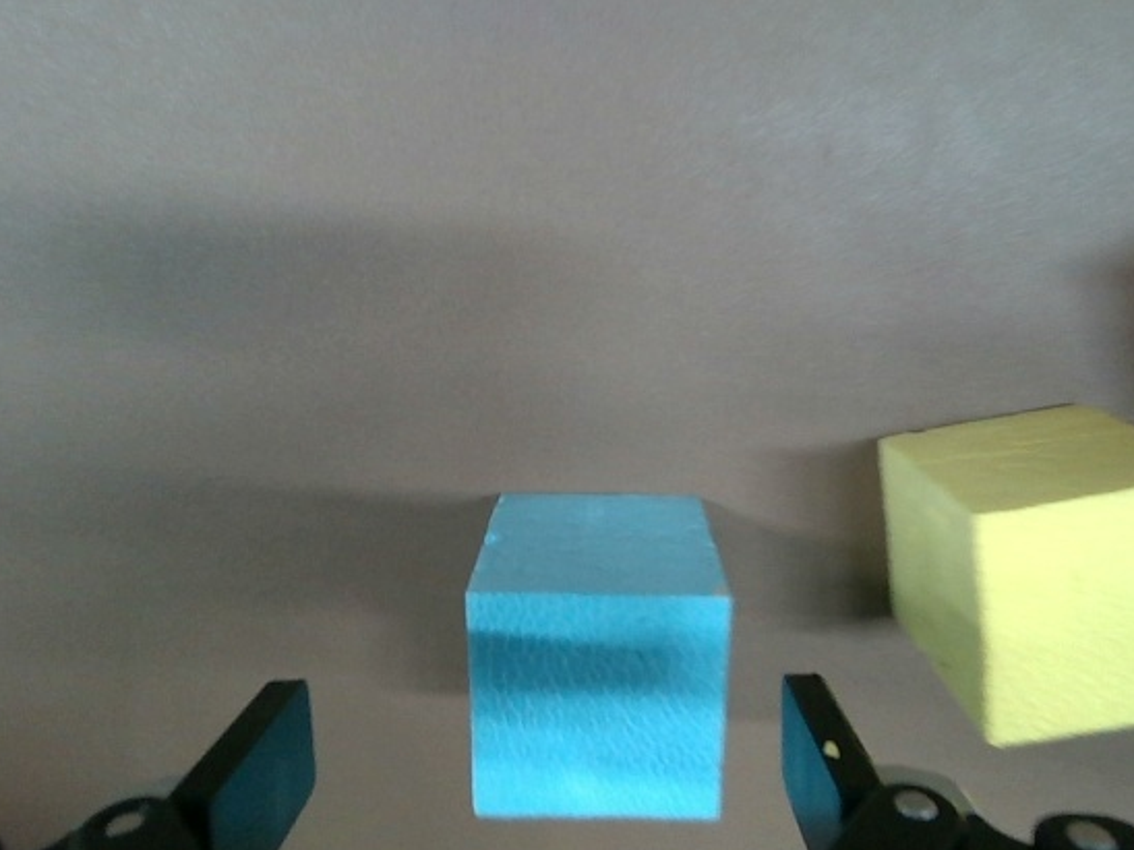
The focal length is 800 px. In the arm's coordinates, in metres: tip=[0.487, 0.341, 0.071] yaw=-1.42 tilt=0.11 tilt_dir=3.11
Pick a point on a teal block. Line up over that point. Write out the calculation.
Teal block: pixel (599, 594)
Going straight down, the gripper lands at: (553, 648)
Offset right in the picture: about 0.010 m
Offset up in the picture: about 0.013 m
Picture right, in the arm's axes = (cos(yaw), sin(yaw)) = (cos(-1.42), sin(-1.42)) = (0.150, -0.989)
Picture up, in the arm's axes = (-sin(yaw), cos(yaw)) = (0.989, 0.150)
Move = offset right * picture right + offset up * picture up = 0.010 * (0.150, -0.989) + 0.013 * (0.989, 0.150) = (0.014, -0.008) m
Target = tip + move = (0.487, 0.341) + (0.014, -0.008) = (0.501, 0.333) m
Distance to move = sqrt(0.014^2 + (-0.008)^2) = 0.016 m
Lined up before moving (within 0.02 m)? 0.016 < 0.02, so yes
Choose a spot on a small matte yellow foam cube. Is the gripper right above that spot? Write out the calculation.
Small matte yellow foam cube: pixel (1072, 549)
Going straight down, the gripper lands at: (553, 648)
Offset right in the picture: about 0.115 m
Offset up in the picture: about 0.021 m
Picture right, in the arm's axes = (cos(yaw), sin(yaw)) = (cos(-1.42), sin(-1.42)) = (0.150, -0.989)
Picture up, in the arm's axes = (-sin(yaw), cos(yaw)) = (0.989, 0.150)
Move = offset right * picture right + offset up * picture up = 0.115 * (0.150, -0.989) + 0.021 * (0.989, 0.150) = (0.038, -0.111) m
Target = tip + move = (0.487, 0.341) + (0.038, -0.111) = (0.525, 0.230) m
Distance to move = sqrt(0.038^2 + (-0.111)^2) = 0.117 m
Lined up (within 0.02 m)? 0.117 >= 0.02, so no
